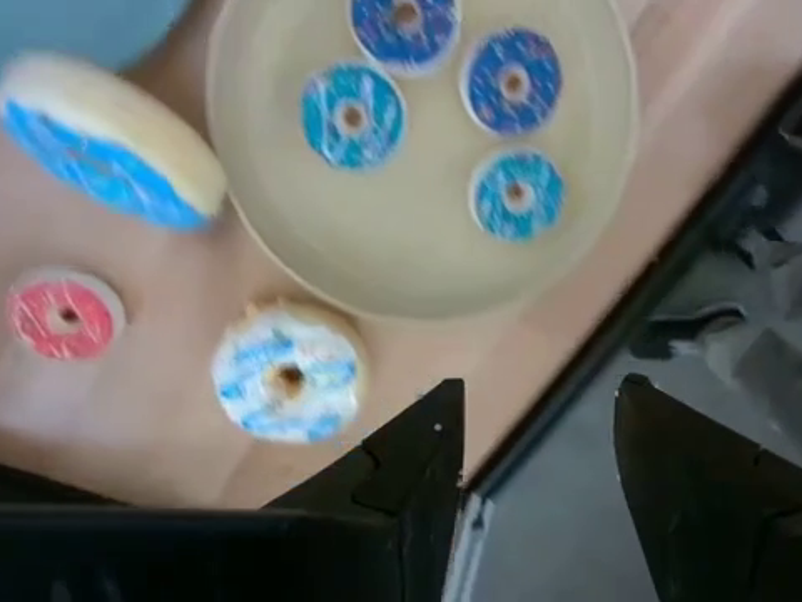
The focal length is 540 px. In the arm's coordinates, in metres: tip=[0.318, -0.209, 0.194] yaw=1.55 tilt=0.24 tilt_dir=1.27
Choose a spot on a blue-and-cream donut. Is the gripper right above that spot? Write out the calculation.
Blue-and-cream donut: pixel (355, 109)
Going straight down, the gripper lands at: (410, 199)
Offset right in the picture ≈ -0.024 m
Offset up in the picture ≈ 0.046 m
Picture right, in the arm's axes = (cos(yaw), sin(yaw)) = (cos(1.55), sin(1.55)) = (0.021, 1.000)
Picture up, in the arm's axes = (-sin(yaw), cos(yaw)) = (-1.000, 0.021)
Move = offset right * picture right + offset up * picture up = -0.024 * (0.021, 1.000) + 0.046 * (-1.000, 0.021) = (-0.047, -0.023) m
New position = tip + move = (0.318, -0.209) + (-0.047, -0.023) = (0.271, -0.232) m
Length of the move = sqrt((-0.047)^2 + (-0.023)^2) = 0.052 m
Lined up (within 0.02 m)? 0.052 >= 0.02, so no
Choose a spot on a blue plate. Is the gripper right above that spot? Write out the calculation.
Blue plate: pixel (106, 32)
Going straight down, the gripper lands at: (410, 199)
Offset right in the picture ≈ -0.126 m
Offset up in the picture ≈ 0.078 m
Picture right, in the arm's axes = (cos(yaw), sin(yaw)) = (cos(1.55), sin(1.55)) = (0.021, 1.000)
Picture up, in the arm's axes = (-sin(yaw), cos(yaw)) = (-1.000, 0.021)
Move = offset right * picture right + offset up * picture up = -0.126 * (0.021, 1.000) + 0.078 * (-1.000, 0.021) = (-0.081, -0.124) m
New position = tip + move = (0.318, -0.209) + (-0.081, -0.124) = (0.237, -0.333) m
Length of the move = sqrt((-0.081)^2 + (-0.124)^2) = 0.148 m
Lined up (within 0.02 m)? 0.148 >= 0.02, so no
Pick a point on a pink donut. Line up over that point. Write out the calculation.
Pink donut: pixel (64, 308)
Going straight down, the gripper lands at: (410, 199)
Offset right in the picture ≈ -0.175 m
Offset up in the picture ≈ -0.045 m
Picture right, in the arm's axes = (cos(yaw), sin(yaw)) = (cos(1.55), sin(1.55)) = (0.021, 1.000)
Picture up, in the arm's axes = (-sin(yaw), cos(yaw)) = (-1.000, 0.021)
Move = offset right * picture right + offset up * picture up = -0.175 * (0.021, 1.000) + (-0.045) * (-1.000, 0.021) = (0.041, -0.176) m
New position = tip + move = (0.318, -0.209) + (0.041, -0.176) = (0.359, -0.385) m
Length of the move = sqrt(0.041^2 + (-0.176)^2) = 0.181 m
Already lined up (within 0.02 m)? 0.181 >= 0.02, so no
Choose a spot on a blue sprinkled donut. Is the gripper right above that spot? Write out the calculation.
Blue sprinkled donut: pixel (510, 76)
Going straight down, the gripper lands at: (410, 199)
Offset right in the picture ≈ 0.048 m
Offset up in the picture ≈ 0.059 m
Picture right, in the arm's axes = (cos(yaw), sin(yaw)) = (cos(1.55), sin(1.55)) = (0.021, 1.000)
Picture up, in the arm's axes = (-sin(yaw), cos(yaw)) = (-1.000, 0.021)
Move = offset right * picture right + offset up * picture up = 0.048 * (0.021, 1.000) + 0.059 * (-1.000, 0.021) = (-0.058, 0.049) m
New position = tip + move = (0.318, -0.209) + (-0.058, 0.049) = (0.260, -0.160) m
Length of the move = sqrt((-0.058)^2 + 0.049^2) = 0.076 m
Lined up (within 0.02 m)? 0.076 >= 0.02, so no
